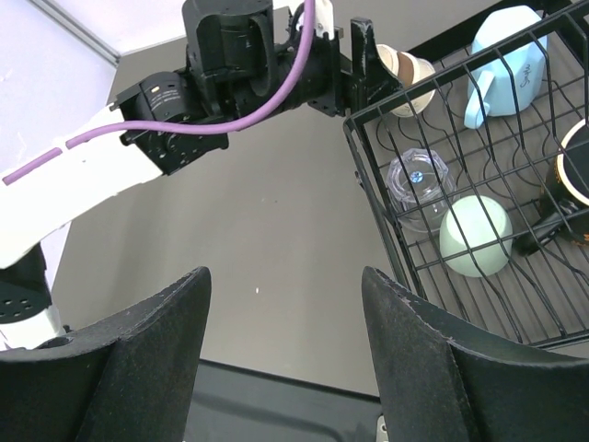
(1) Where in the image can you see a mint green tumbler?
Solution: (x=474, y=235)
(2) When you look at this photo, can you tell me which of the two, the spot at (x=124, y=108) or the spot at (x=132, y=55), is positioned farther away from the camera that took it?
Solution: The spot at (x=132, y=55).
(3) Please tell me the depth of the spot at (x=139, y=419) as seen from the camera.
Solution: Around 0.079 meters.
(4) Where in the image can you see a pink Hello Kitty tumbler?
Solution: I can't answer that: there isn't a pink Hello Kitty tumbler in the photo.
